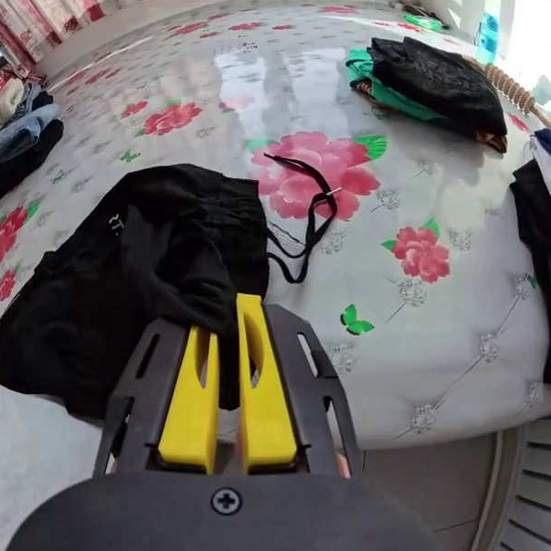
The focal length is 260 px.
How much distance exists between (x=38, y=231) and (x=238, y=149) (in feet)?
1.511

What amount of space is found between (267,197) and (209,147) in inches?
6.89

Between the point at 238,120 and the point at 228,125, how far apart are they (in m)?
0.024

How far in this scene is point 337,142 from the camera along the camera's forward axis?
411mm

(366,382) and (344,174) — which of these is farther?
(344,174)

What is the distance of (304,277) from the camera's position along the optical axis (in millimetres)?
308

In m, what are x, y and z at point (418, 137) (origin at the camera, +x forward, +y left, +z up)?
(0.406, -0.266, 0.249)

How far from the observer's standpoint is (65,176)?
47.7cm

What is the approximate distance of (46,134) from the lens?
54.5cm

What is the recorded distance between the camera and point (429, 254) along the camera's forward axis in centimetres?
30.8

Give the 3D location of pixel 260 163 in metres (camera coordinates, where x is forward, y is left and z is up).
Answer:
(0.402, 0.018, 0.182)

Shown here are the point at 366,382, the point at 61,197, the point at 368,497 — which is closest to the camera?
the point at 368,497

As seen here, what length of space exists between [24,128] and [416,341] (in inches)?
39.46

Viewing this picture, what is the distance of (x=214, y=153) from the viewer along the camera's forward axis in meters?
0.426

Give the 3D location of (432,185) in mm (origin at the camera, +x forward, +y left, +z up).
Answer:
(356, -245, 139)

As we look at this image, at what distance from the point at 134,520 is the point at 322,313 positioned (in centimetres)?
26.7

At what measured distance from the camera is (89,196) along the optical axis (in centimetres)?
41.8

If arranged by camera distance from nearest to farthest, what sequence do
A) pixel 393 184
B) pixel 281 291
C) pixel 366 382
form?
pixel 366 382, pixel 281 291, pixel 393 184

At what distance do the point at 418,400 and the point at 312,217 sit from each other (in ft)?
0.832

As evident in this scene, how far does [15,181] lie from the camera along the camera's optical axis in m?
0.528

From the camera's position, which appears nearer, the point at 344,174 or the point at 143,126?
the point at 344,174

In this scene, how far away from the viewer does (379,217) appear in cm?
33.8

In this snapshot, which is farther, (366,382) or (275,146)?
(275,146)
